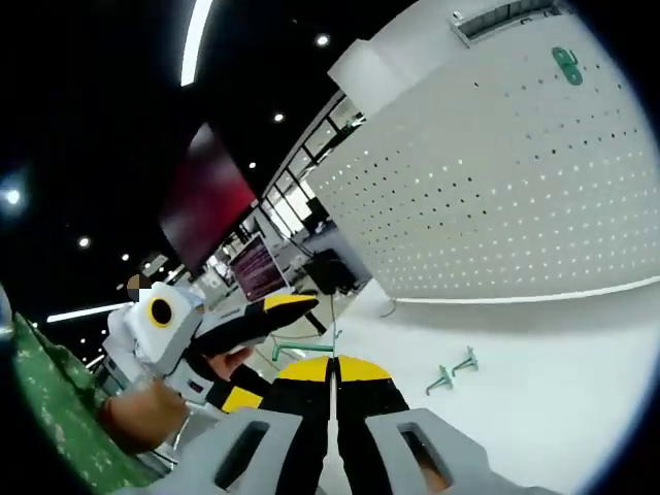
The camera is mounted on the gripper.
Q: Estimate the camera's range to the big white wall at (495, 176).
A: That's 204mm.
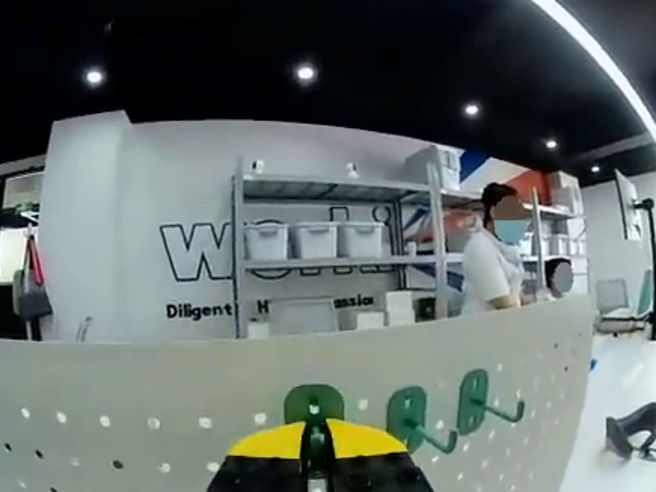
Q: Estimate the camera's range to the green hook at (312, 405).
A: That's 118mm.
